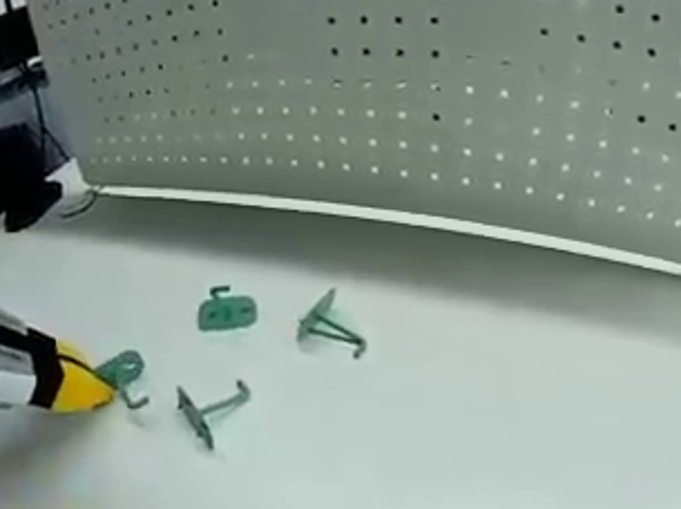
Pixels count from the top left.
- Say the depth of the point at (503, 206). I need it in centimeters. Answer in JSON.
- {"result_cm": 37.1}
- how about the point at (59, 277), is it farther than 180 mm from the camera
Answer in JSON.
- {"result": true}
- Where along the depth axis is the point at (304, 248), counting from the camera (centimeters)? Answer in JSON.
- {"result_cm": 40.2}
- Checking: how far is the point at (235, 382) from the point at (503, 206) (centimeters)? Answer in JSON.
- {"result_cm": 24.9}
